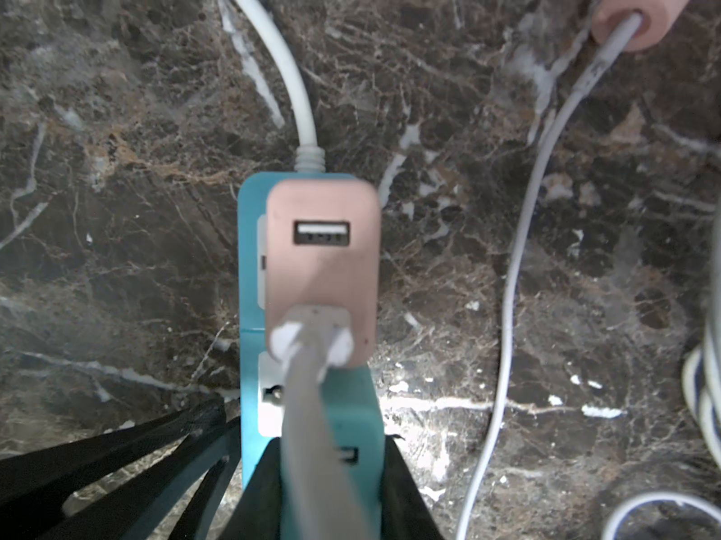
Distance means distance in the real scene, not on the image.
Calculate the distance from the spot at <551, 390> to the spot at <398, 93>.
Around 14.7 cm
I'd like the distance from the camera to the spot at <438, 98>.
Around 13.8 cm
What's the camera's distance to the spot at <153, 137>?
Around 13.3 cm
So how far away from us is the spot at <577, 335> in this picture?
Around 15.3 cm
Estimate the distance from the camera to the spot at <200, 377>.
Around 14.6 cm
Estimate the camera's range to the spot at <398, 93>.
Around 13.7 cm
Does the spot at <262, 368> appear deeper in the image than the spot at <551, 390>?
No
Could you tell me how far apart the spot at <200, 377> and the spot at <438, 98> really are?
Around 16.7 cm
